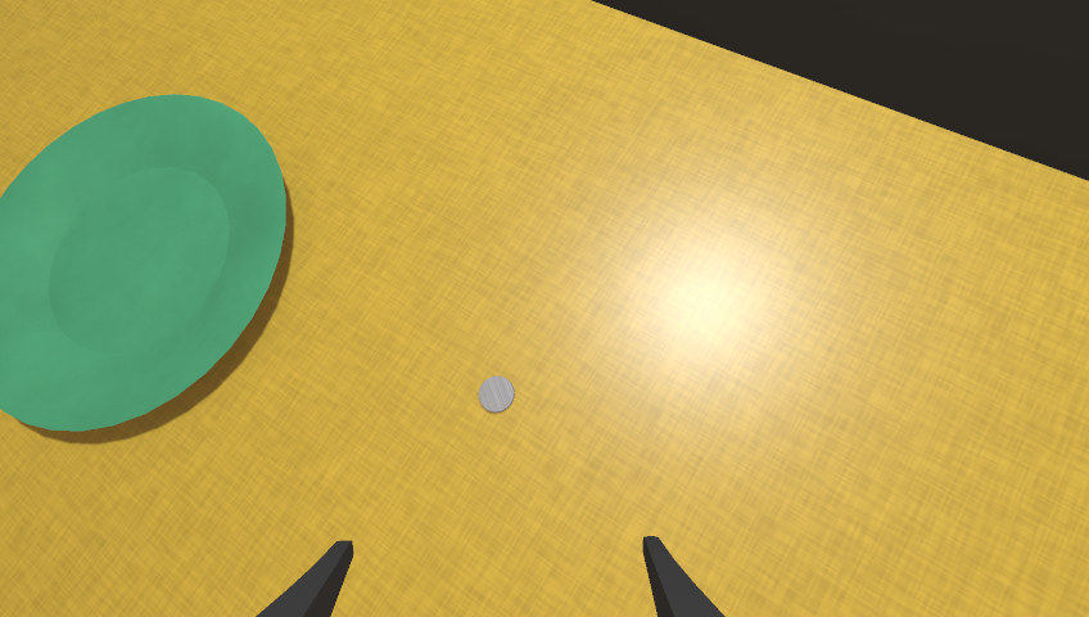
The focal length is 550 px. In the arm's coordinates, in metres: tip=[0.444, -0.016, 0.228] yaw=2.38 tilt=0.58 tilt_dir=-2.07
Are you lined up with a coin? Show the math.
Coin: at (496, 393)
Where the gripper would land: (567, 511)
Offset right in the picture ≈ -0.037 m
Offset up in the picture ≈ 0.062 m
Picture right, in the arm's axes = (cos(yaw), sin(yaw)) = (cos(2.38), sin(2.38)) = (-0.724, 0.690)
Picture up, in the arm's axes = (-sin(yaw), cos(yaw)) = (-0.690, -0.724)
Move = offset right * picture right + offset up * picture up = -0.037 * (-0.724, 0.690) + 0.062 * (-0.690, -0.724) = (-0.016, -0.070) m
Goal = tip + move = (0.444, -0.016) + (-0.016, -0.070) = (0.428, -0.086) m
Distance to move = sqrt((-0.016)^2 + (-0.070)^2) = 0.072 m
Lined up (within 0.02 m)? 0.072 >= 0.02, so no
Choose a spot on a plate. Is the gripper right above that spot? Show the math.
Plate: at (132, 259)
Where the gripper would land: (567, 511)
Offset right in the picture ≈ -0.290 m
Offset up in the picture ≈ 0.163 m
Picture right, in the arm's axes = (cos(yaw), sin(yaw)) = (cos(2.38), sin(2.38)) = (-0.724, 0.690)
Picture up, in the arm's axes = (-sin(yaw), cos(yaw)) = (-0.690, -0.724)
Move = offset right * picture right + offset up * picture up = -0.290 * (-0.724, 0.690) + 0.163 * (-0.690, -0.724) = (0.097, -0.318) m
Goal = tip + move = (0.444, -0.016) + (0.097, -0.318) = (0.541, -0.334) m
Distance to move = sqrt(0.097^2 + (-0.318)^2) = 0.332 m
Lined up (within 0.02 m)? 0.332 >= 0.02, so no
